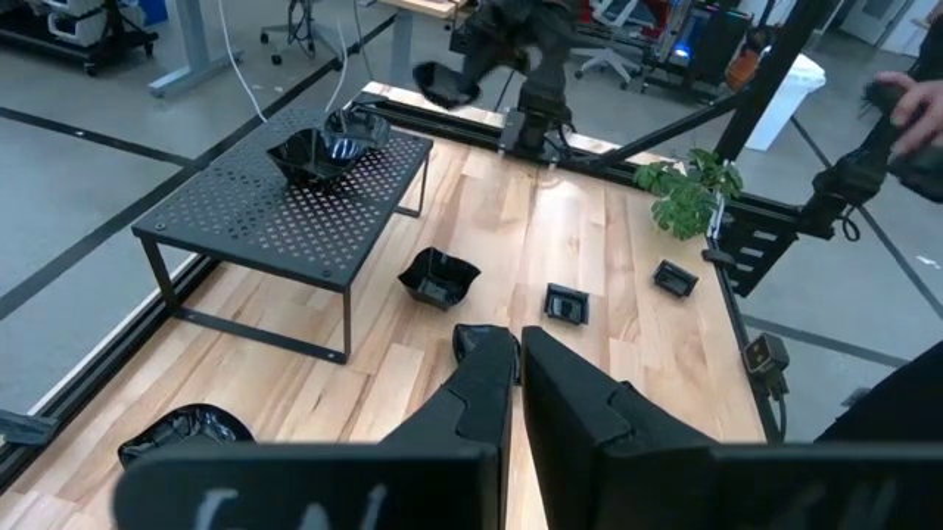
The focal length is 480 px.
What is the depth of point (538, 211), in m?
0.84
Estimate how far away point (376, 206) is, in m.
0.54
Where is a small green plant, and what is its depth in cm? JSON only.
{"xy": [688, 189], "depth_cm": 81.2}
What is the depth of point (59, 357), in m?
1.35
